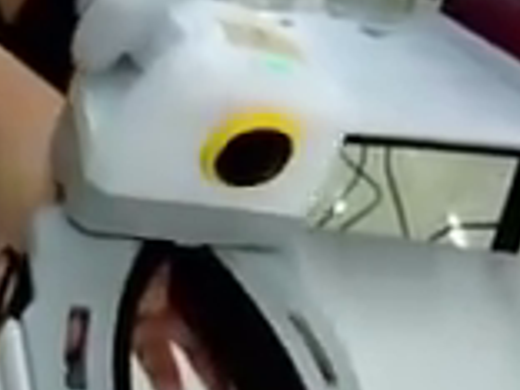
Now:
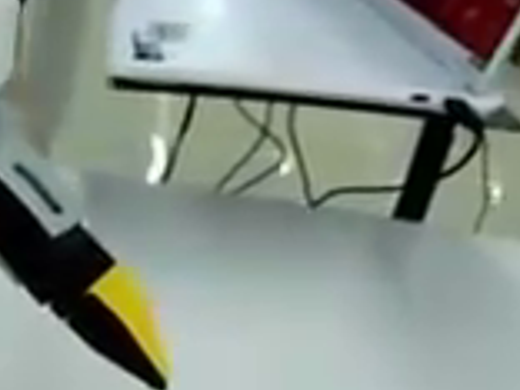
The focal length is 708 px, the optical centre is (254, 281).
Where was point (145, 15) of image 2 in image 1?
hidden
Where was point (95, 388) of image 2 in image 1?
out of view
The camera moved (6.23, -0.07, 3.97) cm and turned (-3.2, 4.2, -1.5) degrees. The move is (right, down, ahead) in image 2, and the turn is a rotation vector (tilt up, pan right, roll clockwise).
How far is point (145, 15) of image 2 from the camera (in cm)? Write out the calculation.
Same point in image 1: hidden, so can't triangulate
Depth by eye: about 47.9 cm
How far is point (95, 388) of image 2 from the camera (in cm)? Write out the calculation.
Same point in image 1: out of view, so can't triangulate
Depth by eye: about 36.2 cm
